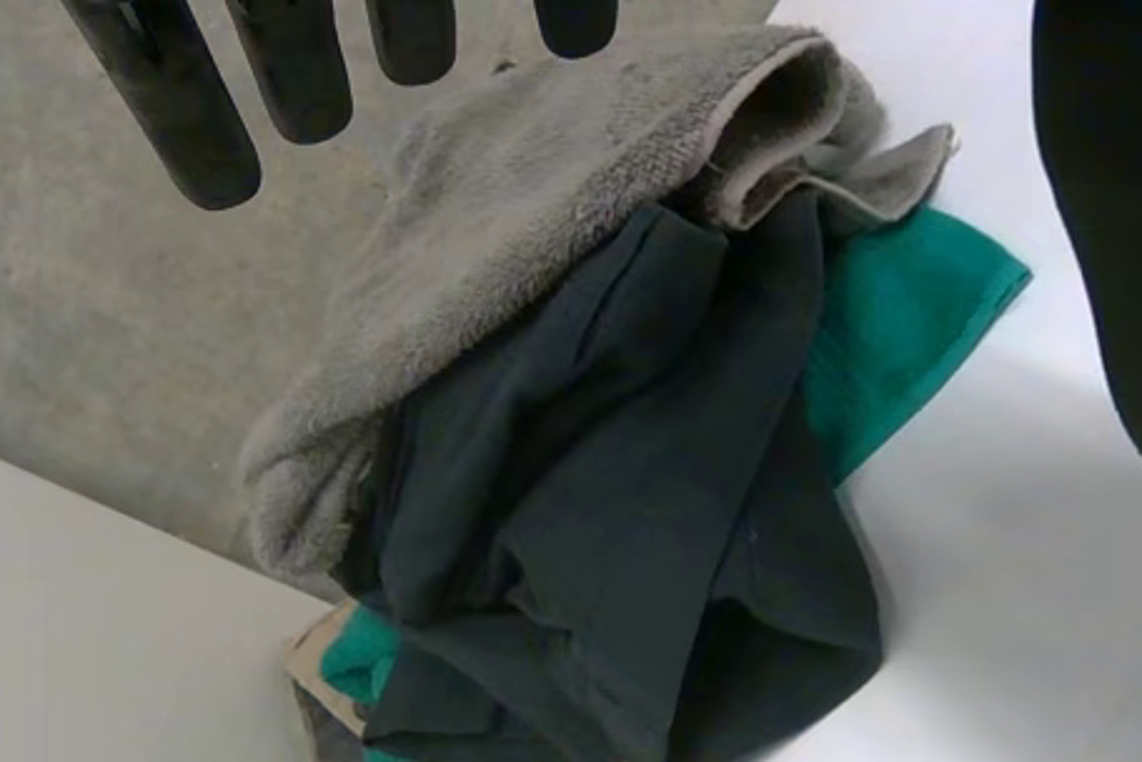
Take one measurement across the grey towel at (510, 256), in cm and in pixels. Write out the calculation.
Real span ≈ 24.1 cm
Edges: (280, 399), (838, 54)
Apparent span = sqrt((838 - 280)^2 + (399 - 54)^2) = 656 px
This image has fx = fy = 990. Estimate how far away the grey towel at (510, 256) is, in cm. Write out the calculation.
Depth = focal length * real span / apparent span = 990 * 24.1 / 656 = 36.4 cm
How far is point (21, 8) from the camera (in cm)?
59.0
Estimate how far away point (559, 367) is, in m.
0.310
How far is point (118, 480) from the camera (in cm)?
69.5
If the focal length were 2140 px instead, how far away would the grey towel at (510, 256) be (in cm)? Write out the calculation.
Depth = focal length * real span / apparent span = 2140 * 24.1 / 656 = 78.6 cm
